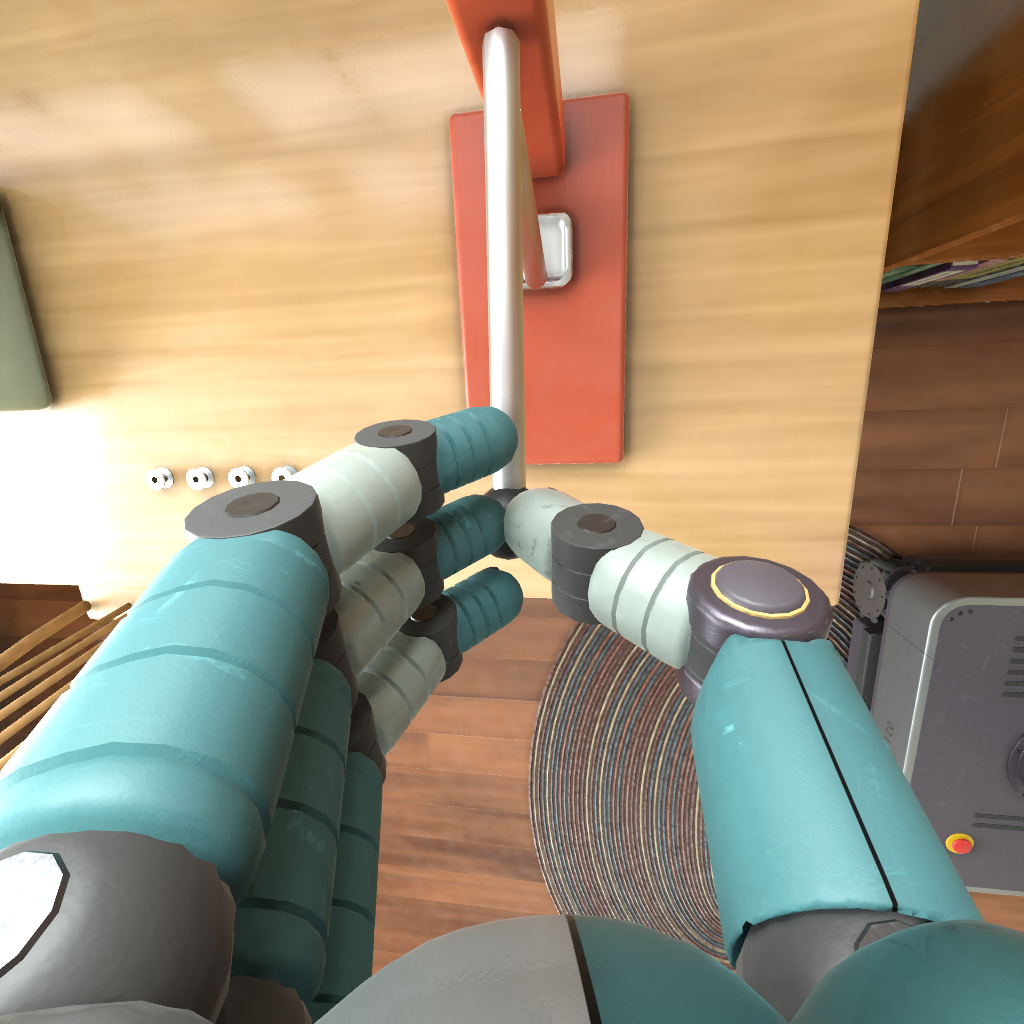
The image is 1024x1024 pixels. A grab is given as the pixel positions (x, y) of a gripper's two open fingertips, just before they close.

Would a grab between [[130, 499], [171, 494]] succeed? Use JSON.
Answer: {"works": false, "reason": "slips"}

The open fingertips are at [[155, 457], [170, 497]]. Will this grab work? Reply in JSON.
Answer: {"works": true}

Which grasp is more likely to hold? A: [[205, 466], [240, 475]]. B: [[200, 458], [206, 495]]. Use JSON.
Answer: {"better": "B", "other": "finger_hits_object"}

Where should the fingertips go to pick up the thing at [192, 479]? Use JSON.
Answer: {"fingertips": [[199, 457], [206, 496]]}

